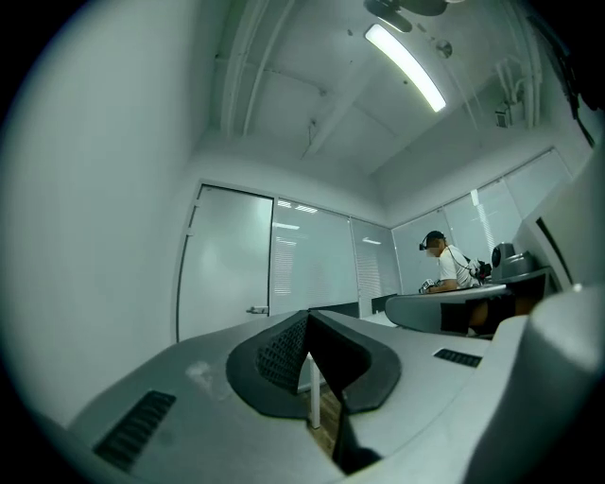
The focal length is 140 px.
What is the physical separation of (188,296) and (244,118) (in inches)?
96.47

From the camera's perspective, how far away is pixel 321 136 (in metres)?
1.965

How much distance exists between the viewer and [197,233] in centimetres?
125.3

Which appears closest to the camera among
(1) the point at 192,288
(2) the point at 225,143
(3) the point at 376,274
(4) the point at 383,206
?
(1) the point at 192,288

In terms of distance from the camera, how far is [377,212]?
2.739 m

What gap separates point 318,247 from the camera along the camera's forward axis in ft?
6.079

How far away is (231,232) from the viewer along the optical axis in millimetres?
1417

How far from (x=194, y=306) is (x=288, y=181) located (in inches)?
74.14

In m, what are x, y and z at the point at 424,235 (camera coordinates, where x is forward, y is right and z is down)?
(2.144, 2.185, -0.099)

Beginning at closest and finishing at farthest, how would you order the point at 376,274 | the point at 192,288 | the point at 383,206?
1. the point at 192,288
2. the point at 376,274
3. the point at 383,206

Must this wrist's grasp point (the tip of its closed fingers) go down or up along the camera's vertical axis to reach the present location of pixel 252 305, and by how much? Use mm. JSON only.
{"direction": "down", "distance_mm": 597}

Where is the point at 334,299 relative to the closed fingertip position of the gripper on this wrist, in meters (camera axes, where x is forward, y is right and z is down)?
(1.637, 0.375, 0.695)

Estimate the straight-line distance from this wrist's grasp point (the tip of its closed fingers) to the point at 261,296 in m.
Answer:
1.446

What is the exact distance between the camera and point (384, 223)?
274.3cm

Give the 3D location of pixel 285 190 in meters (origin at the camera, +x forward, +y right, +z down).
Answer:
(1.864, -0.251, -0.690)

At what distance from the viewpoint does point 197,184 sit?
1339 mm

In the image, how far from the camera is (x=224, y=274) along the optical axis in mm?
1280

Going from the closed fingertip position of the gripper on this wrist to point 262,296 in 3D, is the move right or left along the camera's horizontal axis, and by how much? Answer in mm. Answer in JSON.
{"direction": "left", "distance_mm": 443}

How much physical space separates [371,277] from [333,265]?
2.586 ft

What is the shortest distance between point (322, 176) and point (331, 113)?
0.985 m

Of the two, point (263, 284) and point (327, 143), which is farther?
point (327, 143)

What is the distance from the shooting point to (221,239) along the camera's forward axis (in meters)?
1.353

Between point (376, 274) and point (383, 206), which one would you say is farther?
point (383, 206)

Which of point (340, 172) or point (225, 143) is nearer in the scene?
point (225, 143)

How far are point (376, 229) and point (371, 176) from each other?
147.6 centimetres

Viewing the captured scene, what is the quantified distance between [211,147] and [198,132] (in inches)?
10.96

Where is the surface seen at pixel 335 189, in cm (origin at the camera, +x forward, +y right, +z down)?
(232.3, 52.1, -88.3)
